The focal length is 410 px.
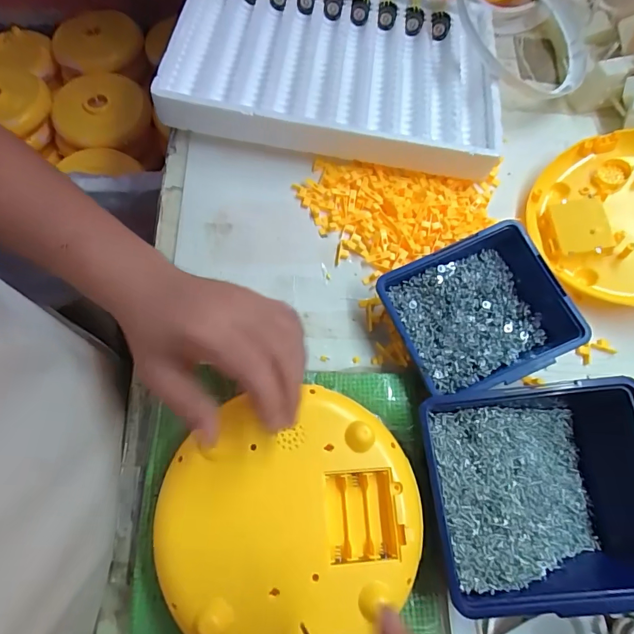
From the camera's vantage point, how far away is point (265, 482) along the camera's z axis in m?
0.284

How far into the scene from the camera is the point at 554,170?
17.48 inches

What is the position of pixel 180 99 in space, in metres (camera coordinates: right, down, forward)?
(-0.127, -0.203, 0.381)

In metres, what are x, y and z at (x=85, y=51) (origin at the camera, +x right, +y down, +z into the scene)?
(-0.510, -0.585, 0.901)

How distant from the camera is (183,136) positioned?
1.407ft

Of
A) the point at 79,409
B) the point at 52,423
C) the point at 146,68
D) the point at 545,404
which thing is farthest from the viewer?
the point at 146,68

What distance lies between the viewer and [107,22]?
0.875m

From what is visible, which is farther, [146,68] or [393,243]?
[146,68]

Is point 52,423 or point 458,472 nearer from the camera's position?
point 52,423

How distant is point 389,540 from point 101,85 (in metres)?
0.944

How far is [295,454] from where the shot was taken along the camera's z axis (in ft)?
0.960

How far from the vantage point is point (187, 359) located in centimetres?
25.6

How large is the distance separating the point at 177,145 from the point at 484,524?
0.444 metres

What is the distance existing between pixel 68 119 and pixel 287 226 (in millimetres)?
674

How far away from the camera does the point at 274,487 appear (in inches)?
11.15

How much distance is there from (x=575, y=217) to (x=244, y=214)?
0.334 m

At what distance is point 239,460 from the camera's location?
0.287 metres

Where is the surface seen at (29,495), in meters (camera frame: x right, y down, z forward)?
(-0.164, 0.102, 0.237)

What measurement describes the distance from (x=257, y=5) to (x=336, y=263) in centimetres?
35.4

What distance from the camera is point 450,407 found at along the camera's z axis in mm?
321

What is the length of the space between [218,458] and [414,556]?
0.148 m

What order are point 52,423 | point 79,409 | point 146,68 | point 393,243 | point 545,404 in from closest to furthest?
point 52,423 → point 79,409 → point 545,404 → point 393,243 → point 146,68

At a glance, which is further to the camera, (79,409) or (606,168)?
(606,168)
